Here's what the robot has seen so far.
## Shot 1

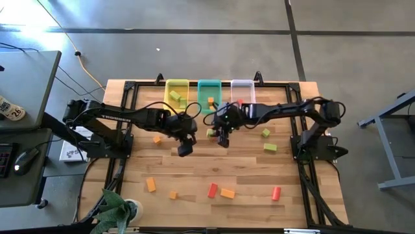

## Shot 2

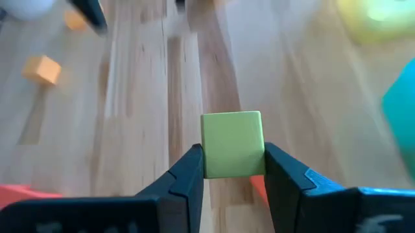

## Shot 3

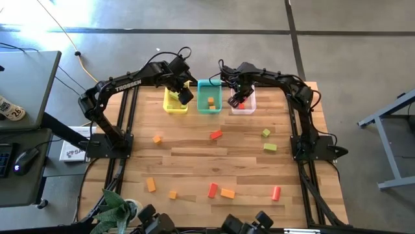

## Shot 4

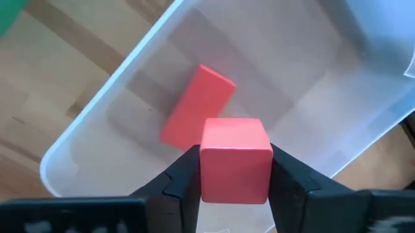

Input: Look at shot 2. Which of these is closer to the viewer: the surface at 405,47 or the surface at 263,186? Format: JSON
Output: {"answer": "surface at 263,186"}
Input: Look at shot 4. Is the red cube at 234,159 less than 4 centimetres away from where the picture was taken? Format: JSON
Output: {"answer": false}
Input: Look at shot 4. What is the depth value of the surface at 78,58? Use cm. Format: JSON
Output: {"answer_cm": 13.7}
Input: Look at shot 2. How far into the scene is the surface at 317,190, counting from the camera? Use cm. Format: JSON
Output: {"answer_cm": 6.0}
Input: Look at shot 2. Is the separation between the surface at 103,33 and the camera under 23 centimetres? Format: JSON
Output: {"answer": false}
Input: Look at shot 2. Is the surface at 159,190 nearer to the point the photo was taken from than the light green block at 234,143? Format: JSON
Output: {"answer": true}
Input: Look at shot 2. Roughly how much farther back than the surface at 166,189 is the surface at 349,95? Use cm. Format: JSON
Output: {"answer_cm": 17.6}
